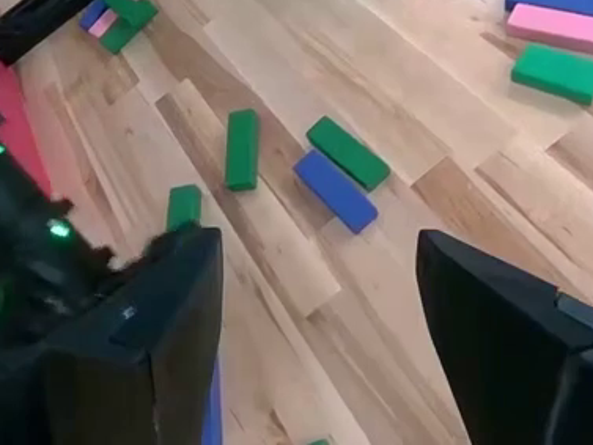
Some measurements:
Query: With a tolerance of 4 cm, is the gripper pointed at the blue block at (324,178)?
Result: no
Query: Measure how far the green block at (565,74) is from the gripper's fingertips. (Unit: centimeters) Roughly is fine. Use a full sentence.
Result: Measured from the fingertips, the green block at (565,74) is 34 cm away.
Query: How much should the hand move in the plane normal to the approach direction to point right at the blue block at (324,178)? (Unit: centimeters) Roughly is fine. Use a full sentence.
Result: In the gripper's frame, pointing the fingers straight at the blue block at (324,178) calls for a shift of 2 cm to the right and 10 cm down.
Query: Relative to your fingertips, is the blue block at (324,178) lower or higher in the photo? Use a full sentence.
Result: The blue block at (324,178) is higher in the photo.
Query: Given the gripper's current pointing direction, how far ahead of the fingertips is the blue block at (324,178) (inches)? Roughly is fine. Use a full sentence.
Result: Ignoring sideways offset, the blue block at (324,178) is ahead of the fingertips along the tool axis by 11 in.
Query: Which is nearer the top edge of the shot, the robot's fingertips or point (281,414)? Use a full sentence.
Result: The robot's fingertips are closer to the top edge than point (281,414).
